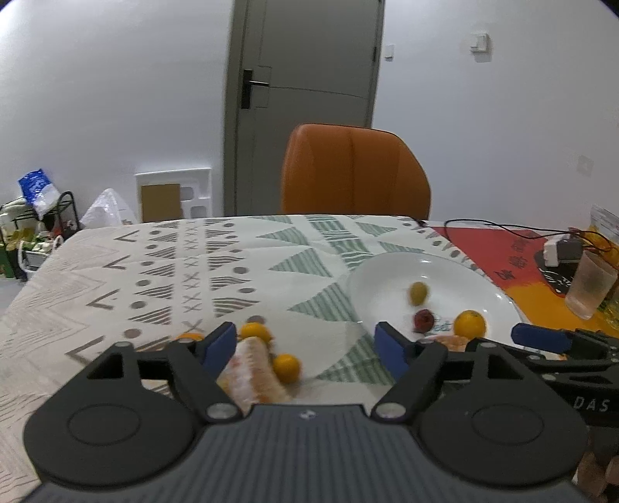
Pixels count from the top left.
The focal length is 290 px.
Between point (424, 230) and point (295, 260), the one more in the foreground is point (295, 260).
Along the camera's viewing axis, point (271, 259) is 38.5 cm out.
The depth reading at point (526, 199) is 73.2 cm.
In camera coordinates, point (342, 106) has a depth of 155.8 cm.
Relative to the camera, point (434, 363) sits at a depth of 8.0 cm.
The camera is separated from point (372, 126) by 165.7 cm.
